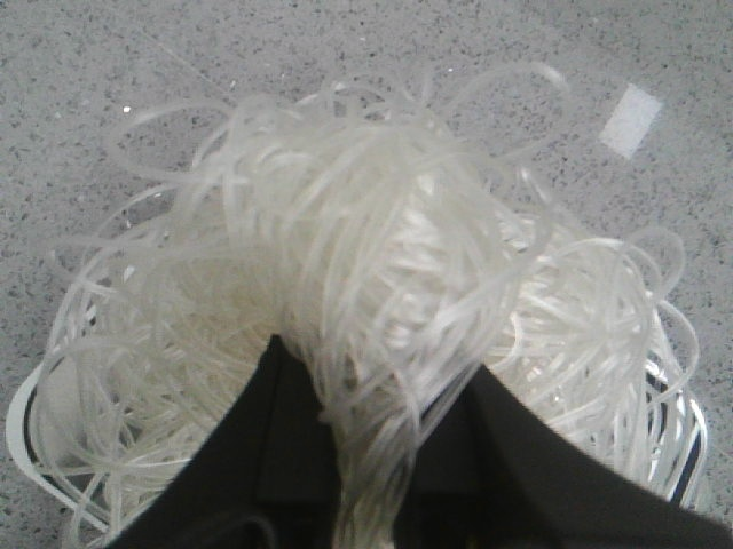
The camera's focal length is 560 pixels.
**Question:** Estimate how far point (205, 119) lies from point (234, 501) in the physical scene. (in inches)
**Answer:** 7.5 in

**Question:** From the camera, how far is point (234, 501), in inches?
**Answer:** 2.7 in

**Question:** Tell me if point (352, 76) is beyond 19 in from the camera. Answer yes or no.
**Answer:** No

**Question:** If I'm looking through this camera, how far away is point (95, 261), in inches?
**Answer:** 8.0 in

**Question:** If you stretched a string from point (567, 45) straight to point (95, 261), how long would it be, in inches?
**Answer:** 9.2 in

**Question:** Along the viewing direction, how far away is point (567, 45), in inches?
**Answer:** 10.9 in

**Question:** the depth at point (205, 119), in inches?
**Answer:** 9.1 in

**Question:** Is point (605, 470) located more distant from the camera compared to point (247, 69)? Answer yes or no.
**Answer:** No

